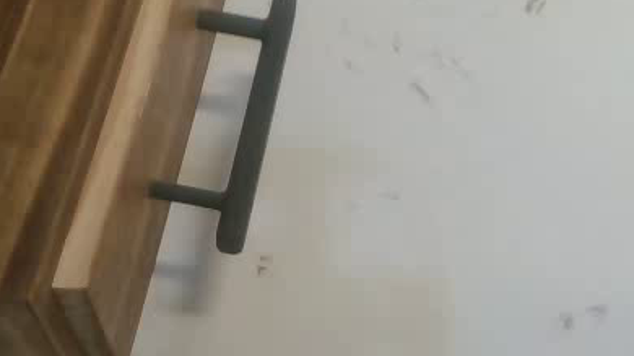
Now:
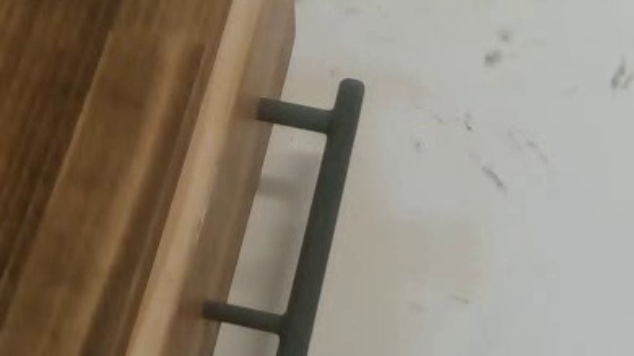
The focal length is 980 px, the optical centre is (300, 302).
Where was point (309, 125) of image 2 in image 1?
[246, 33]
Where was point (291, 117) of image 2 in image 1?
[229, 26]
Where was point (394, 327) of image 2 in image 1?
[330, 220]
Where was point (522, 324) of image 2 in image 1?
[447, 214]
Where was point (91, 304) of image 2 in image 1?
[43, 159]
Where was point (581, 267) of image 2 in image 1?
[500, 164]
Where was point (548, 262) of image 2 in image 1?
[470, 161]
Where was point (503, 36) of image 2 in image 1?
out of view
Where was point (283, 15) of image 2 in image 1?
out of view
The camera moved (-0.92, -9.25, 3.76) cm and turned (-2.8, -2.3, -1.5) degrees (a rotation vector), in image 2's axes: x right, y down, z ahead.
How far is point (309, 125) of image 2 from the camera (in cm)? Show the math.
Match in image 1: (246, 33)
Lens distortion: small
Without the rotation = (246, 33) rotated by (2.8, 2.3, 1.5) degrees = (293, -20)
Shift in y = -20 − 125 = -145 px
Pixels from centre = -20 − 302 = -322 px
Depth = (focal length × move down − pixels from centre × move ahead) ÷ shift = (980 × (-9.25) − (-322) × 3.76) ÷ (-145) = (-9065 − (-1210.72)) ÷ (-145) = -7854.28 ÷ (-145) = 54.2 cm
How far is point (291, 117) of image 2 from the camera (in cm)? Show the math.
Match in image 1: (229, 26)
Lens distortion: small
Without the rotation = (229, 26) rotated by (2.8, 2.3, 1.5) degrees = (276, -27)
Shift in y = -27 − 117 = -144 px
Pixels from centre = -27 − 302 = -329 px
Depth = (focal length × move down − pixels from centre × move ahead) ÷ shift = (980 × (-9.25) − (-329) × 3.76) ÷ (-144) = (-9065 − (-1237.04)) ÷ (-144) = -7827.96 ÷ (-144) = 54.4 cm
